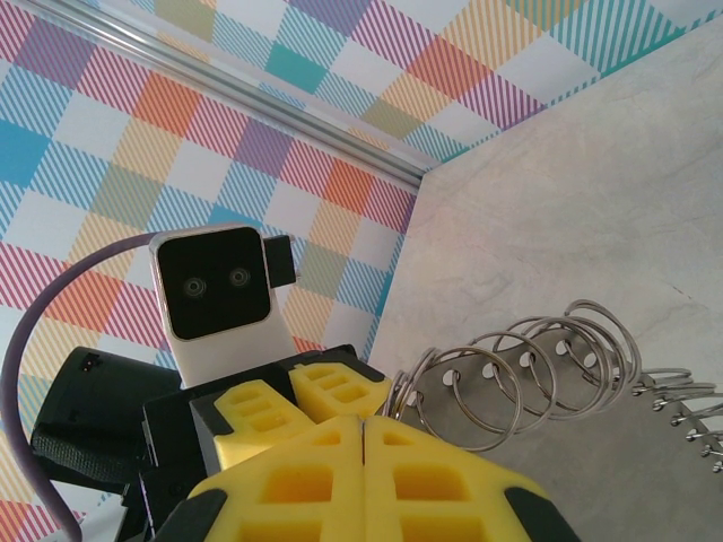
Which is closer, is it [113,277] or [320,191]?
[113,277]

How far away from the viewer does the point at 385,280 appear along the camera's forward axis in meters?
0.882

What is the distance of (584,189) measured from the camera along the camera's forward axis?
1.502 feet

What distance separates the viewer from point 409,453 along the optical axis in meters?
0.073

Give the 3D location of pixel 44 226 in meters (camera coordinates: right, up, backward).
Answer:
(-0.480, 0.071, -0.677)

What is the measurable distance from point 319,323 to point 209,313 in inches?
25.67

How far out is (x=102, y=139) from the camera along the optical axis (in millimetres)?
715

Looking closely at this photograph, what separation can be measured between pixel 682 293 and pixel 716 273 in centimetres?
2.5

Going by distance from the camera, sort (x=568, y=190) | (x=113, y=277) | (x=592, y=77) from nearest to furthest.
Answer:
(x=568, y=190)
(x=592, y=77)
(x=113, y=277)

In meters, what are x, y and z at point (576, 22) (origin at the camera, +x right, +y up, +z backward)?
(0.230, 0.262, -0.459)

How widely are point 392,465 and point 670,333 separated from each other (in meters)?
0.343

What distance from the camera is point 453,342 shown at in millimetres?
571

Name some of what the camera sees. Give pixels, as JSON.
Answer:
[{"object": "plate", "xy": [564, 446]}]

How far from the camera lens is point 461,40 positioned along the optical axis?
0.532 m

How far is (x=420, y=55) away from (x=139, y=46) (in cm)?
47.4

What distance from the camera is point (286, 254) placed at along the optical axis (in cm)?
19.8

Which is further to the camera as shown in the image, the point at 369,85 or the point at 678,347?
the point at 369,85

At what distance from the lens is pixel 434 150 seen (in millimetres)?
801
